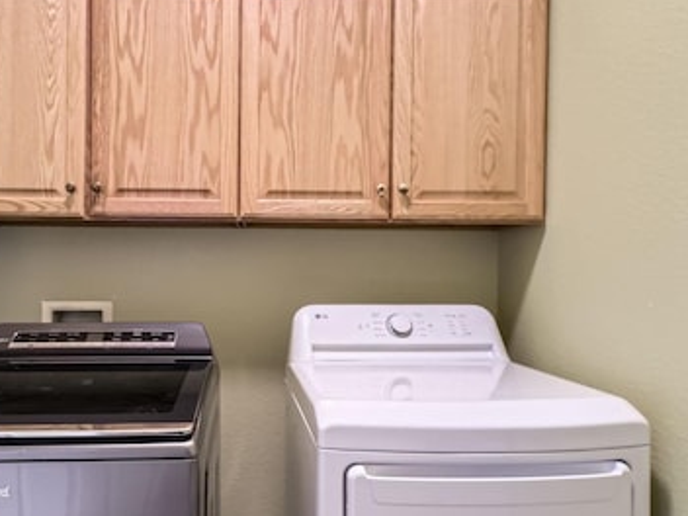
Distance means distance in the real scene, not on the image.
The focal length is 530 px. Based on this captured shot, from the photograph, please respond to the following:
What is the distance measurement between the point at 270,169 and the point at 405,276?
65cm

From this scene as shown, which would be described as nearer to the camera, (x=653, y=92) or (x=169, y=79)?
(x=653, y=92)

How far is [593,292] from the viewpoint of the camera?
4.42ft

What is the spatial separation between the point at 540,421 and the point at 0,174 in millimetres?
1398

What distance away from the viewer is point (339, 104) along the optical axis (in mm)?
1487

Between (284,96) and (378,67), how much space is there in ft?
0.88

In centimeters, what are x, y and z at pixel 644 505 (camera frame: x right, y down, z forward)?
(49, 42, 99)

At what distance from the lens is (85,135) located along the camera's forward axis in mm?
1341

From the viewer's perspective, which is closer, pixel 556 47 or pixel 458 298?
pixel 556 47

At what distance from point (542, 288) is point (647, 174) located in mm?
510

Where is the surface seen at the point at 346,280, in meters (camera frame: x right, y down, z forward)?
(-0.01, 0.08, 1.83)

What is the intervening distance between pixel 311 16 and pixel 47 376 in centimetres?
117

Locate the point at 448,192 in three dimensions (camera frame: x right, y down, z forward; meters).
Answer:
(0.27, -0.18, 1.55)

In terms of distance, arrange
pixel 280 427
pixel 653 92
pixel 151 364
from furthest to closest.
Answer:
pixel 280 427, pixel 151 364, pixel 653 92

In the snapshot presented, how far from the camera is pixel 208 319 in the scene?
68.4 inches

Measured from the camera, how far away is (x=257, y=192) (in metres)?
1.45

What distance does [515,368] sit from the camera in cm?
149

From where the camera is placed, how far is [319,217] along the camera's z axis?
1480mm

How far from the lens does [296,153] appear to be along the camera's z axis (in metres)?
1.47

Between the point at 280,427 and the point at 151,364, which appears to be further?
the point at 280,427

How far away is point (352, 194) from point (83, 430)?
94 centimetres

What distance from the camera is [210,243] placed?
174cm

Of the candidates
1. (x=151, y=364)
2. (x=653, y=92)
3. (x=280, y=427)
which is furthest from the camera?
(x=280, y=427)
